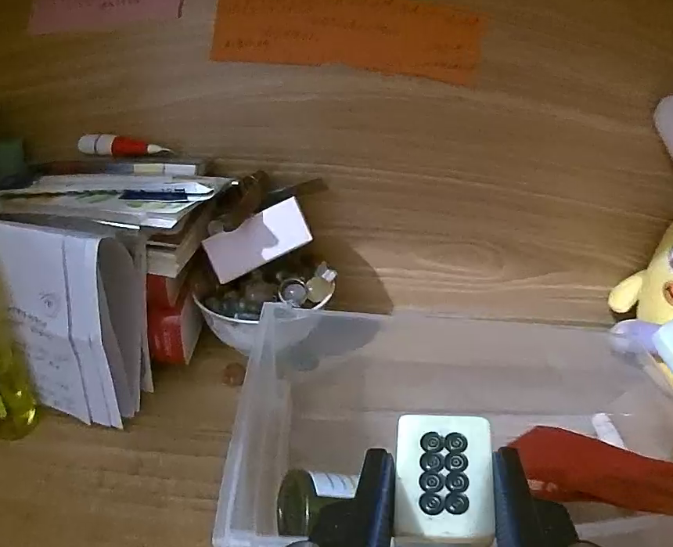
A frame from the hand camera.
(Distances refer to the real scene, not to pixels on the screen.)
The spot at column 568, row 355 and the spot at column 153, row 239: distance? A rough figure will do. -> 0.28 metres
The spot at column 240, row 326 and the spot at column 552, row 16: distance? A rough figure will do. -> 0.33 metres
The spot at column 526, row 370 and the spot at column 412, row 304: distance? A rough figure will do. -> 0.15 metres
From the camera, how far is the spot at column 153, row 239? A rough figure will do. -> 0.28 metres
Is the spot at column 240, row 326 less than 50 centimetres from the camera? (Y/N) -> Y
